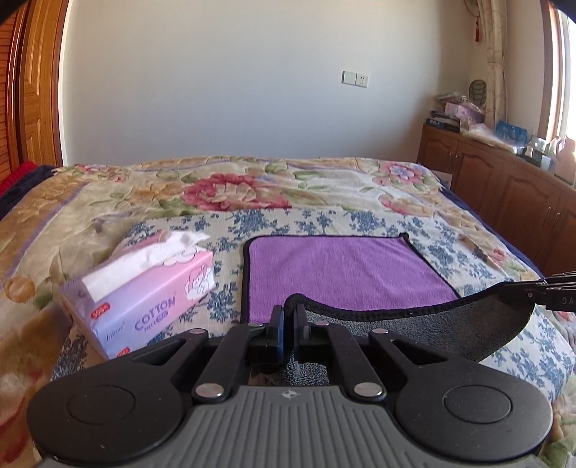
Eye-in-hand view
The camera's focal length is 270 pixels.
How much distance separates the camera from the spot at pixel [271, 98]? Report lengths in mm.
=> The camera is 1345 mm from the spot at pixel [271, 98].
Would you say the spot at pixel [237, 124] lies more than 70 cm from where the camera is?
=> yes
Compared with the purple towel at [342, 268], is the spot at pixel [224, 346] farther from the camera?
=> no
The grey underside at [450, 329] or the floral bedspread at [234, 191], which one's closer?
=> The grey underside is the nearer one.
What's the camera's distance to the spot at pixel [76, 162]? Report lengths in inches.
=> Its depth is about 49.5 in.
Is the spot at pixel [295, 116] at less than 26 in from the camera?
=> no
